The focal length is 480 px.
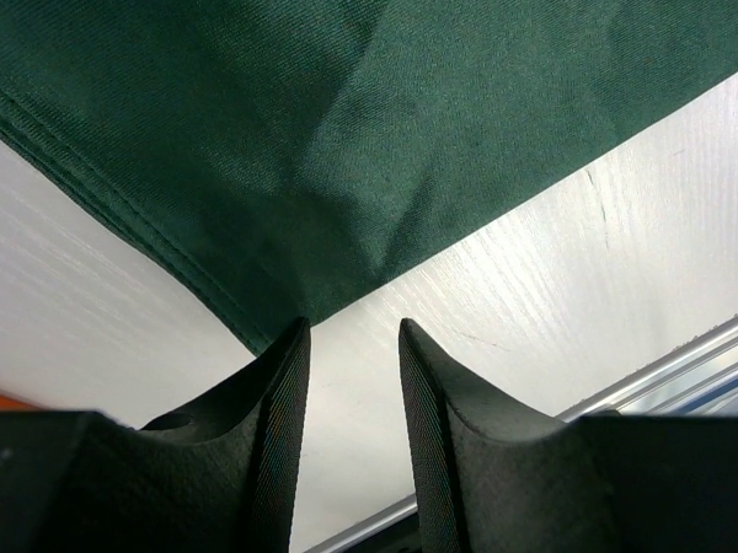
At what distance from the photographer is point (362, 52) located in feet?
0.365

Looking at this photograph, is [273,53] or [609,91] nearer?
[273,53]

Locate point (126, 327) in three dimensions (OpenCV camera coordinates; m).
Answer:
(-0.074, 0.015, 0.145)

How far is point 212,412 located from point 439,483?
3.9 centimetres

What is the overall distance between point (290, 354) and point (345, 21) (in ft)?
0.249

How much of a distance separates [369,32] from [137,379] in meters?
0.129

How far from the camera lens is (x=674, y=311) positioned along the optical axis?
224mm

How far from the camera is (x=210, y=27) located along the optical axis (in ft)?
0.327

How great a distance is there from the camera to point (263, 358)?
0.111 m

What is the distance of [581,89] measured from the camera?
13.0 cm

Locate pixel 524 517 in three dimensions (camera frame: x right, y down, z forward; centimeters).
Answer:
(1.6, 2.5, 4.9)

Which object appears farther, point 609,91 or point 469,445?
point 609,91

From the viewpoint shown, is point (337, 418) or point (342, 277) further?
point (337, 418)

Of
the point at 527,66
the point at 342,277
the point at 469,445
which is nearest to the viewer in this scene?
the point at 469,445

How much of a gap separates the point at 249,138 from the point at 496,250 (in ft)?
0.301

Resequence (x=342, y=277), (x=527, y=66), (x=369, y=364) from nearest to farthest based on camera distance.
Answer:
1. (x=527, y=66)
2. (x=342, y=277)
3. (x=369, y=364)

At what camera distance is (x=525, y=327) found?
0.200 metres

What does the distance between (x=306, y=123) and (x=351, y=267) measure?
4.8 centimetres

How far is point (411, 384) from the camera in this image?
0.118 metres

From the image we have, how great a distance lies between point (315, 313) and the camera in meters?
0.158

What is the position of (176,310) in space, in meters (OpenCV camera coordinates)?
(-0.059, 0.010, 0.146)

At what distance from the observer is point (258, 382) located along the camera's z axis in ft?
0.308

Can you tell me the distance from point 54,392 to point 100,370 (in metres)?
0.017
